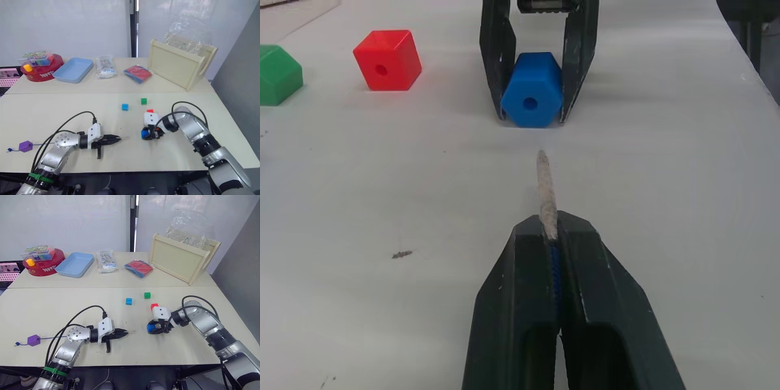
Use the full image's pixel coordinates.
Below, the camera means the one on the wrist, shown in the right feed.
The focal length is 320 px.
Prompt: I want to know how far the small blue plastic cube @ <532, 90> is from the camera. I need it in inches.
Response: 6.1 in

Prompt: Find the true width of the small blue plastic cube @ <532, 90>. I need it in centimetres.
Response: 2.8 cm

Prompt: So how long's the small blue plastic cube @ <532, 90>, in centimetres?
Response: 4.0 cm

